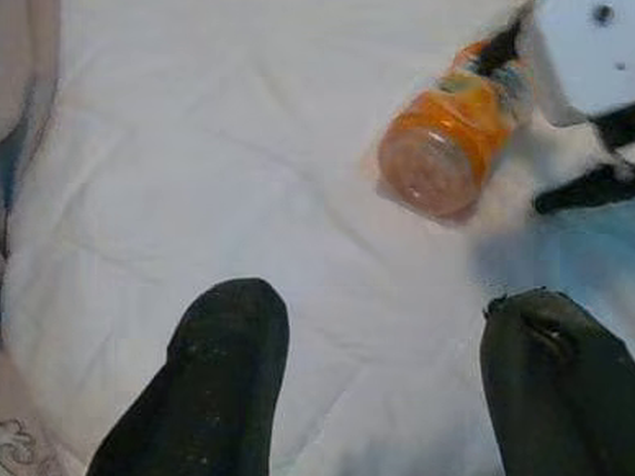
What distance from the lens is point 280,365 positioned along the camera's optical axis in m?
0.10

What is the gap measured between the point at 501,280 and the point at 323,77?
0.18 m

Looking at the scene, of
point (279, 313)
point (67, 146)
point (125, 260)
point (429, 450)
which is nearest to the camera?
point (279, 313)

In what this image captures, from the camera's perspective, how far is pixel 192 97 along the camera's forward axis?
17.19 inches

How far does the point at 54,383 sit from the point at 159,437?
0.940 ft

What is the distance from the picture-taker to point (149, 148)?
1.344ft

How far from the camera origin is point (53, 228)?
38.7 cm

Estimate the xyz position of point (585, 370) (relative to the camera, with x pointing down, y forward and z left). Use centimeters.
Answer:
(1.5, 7.3, -2.9)

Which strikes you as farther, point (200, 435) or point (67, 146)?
point (67, 146)

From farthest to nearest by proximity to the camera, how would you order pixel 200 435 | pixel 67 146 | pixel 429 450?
pixel 67 146, pixel 429 450, pixel 200 435

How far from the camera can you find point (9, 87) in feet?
1.44

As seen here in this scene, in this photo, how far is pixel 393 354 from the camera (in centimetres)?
31.6

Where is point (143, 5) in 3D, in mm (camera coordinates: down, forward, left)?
(-176, 517, 133)

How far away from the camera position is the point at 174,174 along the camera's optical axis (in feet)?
1.29

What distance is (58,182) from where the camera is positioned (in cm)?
40.9

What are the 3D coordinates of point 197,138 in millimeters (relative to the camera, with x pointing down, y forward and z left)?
(-60, 410, 73)

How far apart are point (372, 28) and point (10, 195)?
0.856 feet

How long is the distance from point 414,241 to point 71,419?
187 mm

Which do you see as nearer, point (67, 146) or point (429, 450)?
point (429, 450)

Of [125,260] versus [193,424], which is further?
[125,260]

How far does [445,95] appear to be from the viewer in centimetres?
32.9

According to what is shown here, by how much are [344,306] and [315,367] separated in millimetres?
34

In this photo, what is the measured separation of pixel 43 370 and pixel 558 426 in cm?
30.9
